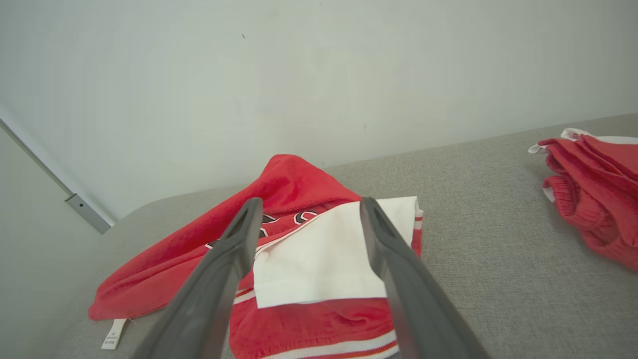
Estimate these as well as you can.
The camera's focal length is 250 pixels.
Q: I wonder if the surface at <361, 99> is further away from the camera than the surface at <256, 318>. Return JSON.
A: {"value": true}
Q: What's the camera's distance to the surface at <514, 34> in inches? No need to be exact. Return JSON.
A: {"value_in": 15}
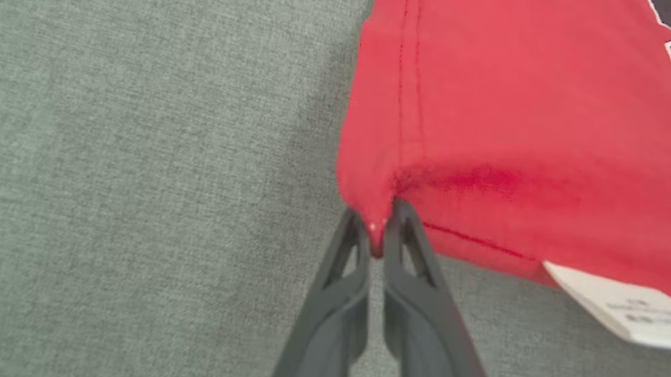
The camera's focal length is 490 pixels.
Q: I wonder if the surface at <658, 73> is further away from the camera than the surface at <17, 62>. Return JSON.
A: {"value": true}
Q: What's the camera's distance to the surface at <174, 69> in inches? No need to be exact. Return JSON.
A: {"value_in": 6}
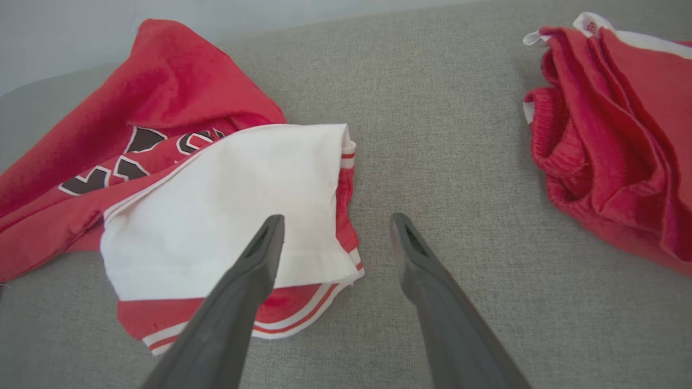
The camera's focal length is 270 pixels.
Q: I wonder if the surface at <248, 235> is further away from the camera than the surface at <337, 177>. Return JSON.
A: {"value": false}
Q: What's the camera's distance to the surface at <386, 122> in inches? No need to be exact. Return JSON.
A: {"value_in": 8}
